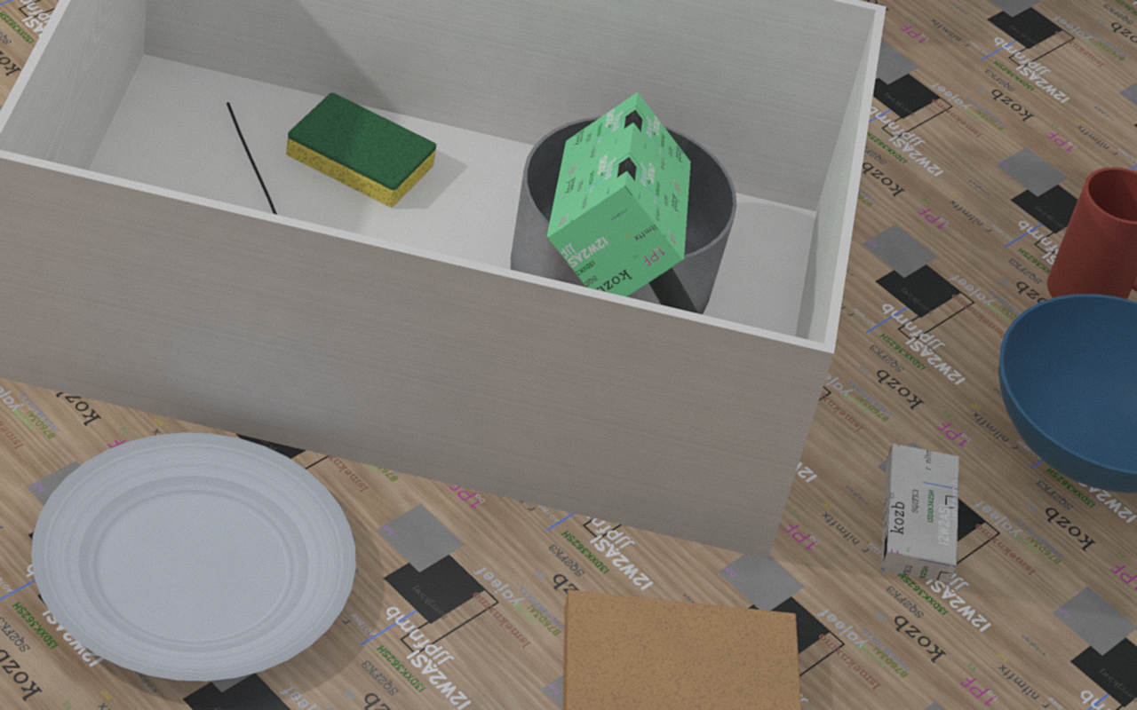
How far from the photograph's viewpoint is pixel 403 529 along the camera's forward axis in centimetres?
190.1

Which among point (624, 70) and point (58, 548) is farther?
point (624, 70)

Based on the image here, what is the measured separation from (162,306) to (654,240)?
355mm

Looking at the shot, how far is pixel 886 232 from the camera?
220.9 centimetres

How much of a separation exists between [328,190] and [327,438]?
288mm

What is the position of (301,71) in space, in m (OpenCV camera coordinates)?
(-0.225, -0.239, 2.202)

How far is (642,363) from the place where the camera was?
1817 mm

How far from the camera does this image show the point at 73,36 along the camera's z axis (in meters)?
1.952

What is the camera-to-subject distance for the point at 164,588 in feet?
5.986

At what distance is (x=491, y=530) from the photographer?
191.3cm

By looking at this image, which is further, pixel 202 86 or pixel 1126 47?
pixel 1126 47

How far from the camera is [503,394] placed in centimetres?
186.2

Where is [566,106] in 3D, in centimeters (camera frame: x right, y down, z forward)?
(-0.2, -20.7, 217.8)

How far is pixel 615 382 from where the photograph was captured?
1834 millimetres

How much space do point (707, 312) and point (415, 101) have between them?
31.7 centimetres

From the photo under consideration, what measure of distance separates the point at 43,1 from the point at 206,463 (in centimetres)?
55.6
